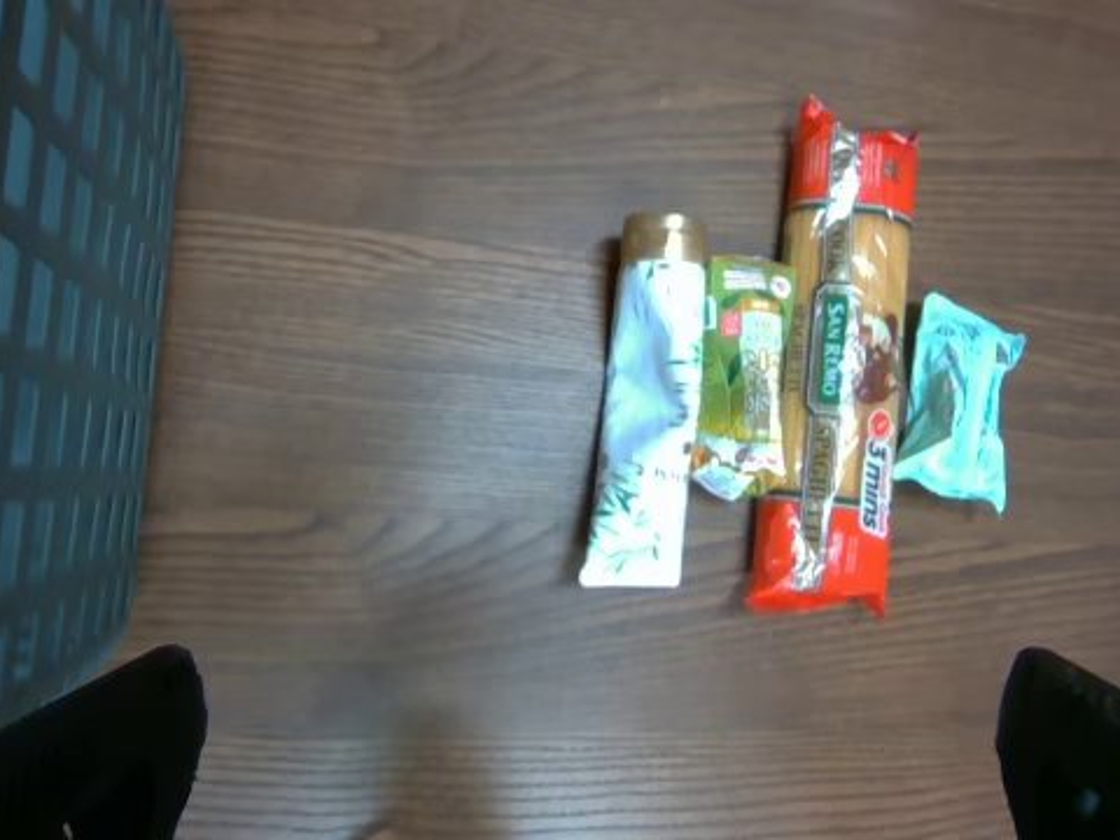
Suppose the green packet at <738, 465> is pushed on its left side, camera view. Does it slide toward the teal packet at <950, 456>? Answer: yes
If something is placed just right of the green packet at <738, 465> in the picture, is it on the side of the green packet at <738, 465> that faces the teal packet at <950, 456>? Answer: yes
